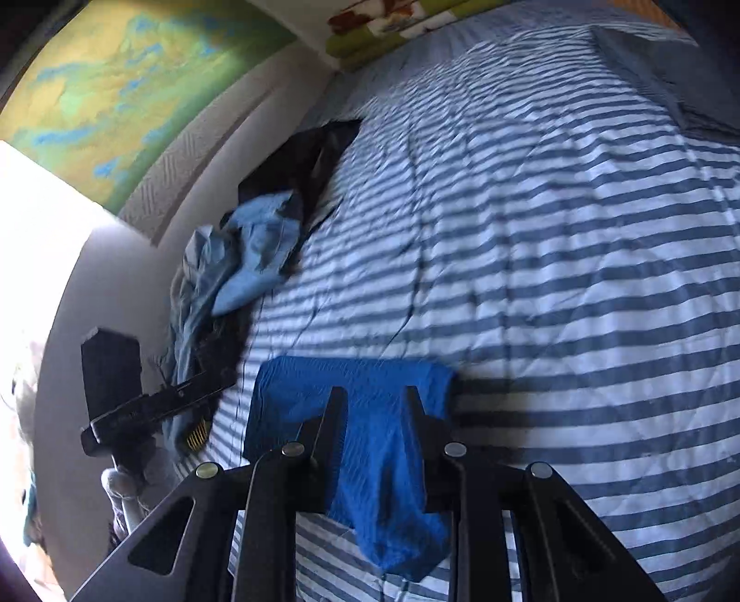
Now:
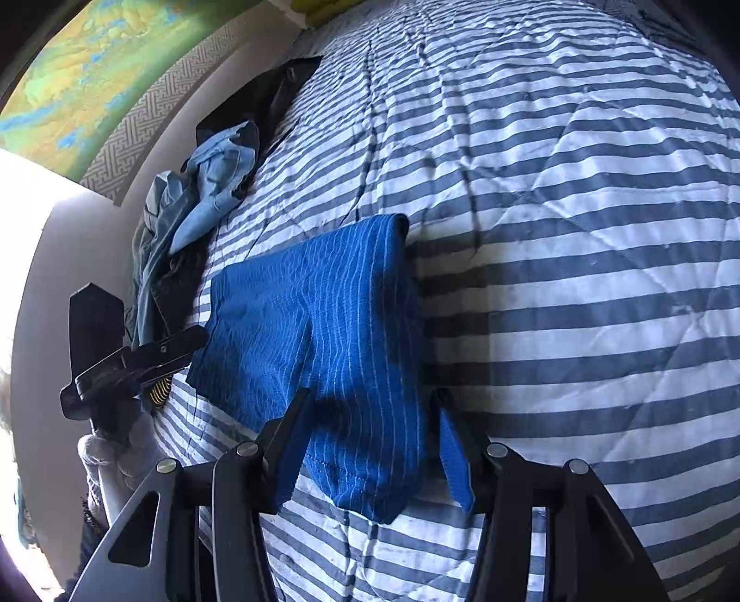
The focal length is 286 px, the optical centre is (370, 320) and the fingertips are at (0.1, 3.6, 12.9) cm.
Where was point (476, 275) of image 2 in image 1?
[501, 416]
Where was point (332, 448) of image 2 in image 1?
[380, 533]
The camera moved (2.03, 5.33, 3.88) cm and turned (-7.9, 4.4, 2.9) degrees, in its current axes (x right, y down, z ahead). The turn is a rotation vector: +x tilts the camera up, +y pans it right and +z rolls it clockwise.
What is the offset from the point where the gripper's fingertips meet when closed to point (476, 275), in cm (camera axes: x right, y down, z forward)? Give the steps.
Match in image 1: (501, 416)
Lens distortion: too large to triangulate
Estimated depth ≈ 12.5 cm
Right of the camera ≈ 4.9 cm
Down from the camera ≈ -2.1 cm
Offset = (right, down, depth) - fingertips = (4.9, -2.1, 12.5) - (0.1, 3.6, 12.9) = (4.8, -5.7, -0.4) cm
Between the fingers? no
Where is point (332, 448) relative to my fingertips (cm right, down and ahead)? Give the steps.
Match in image 1: (380, 533)
Lens distortion: too large to triangulate
Estimated depth ≈ 11.5 cm
Right of the camera ≈ -1.7 cm
Down from the camera ≈ 5.5 cm
Offset = (right, down, depth) - fingertips = (-1.7, 5.5, 11.5) - (0.1, 3.6, 12.9) = (-1.8, 1.9, -1.4) cm
Between the fingers? maybe
